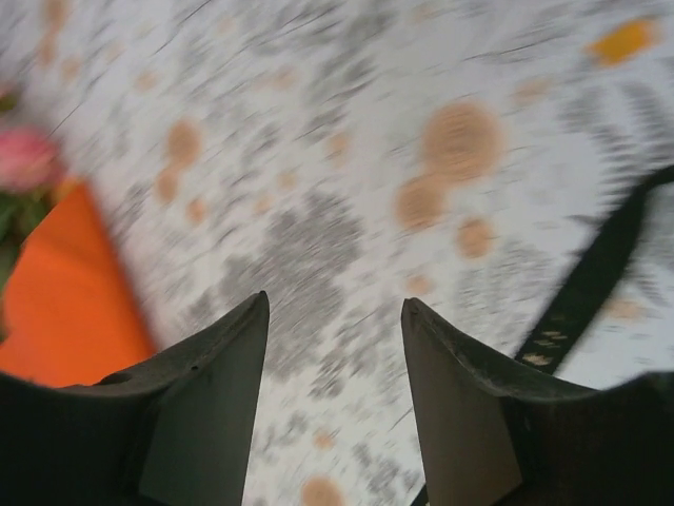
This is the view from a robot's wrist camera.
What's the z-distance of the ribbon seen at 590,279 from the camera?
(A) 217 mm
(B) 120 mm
A
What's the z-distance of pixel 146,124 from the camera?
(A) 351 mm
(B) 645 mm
A
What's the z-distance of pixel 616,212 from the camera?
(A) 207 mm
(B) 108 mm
A
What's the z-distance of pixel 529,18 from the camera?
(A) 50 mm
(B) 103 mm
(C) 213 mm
C
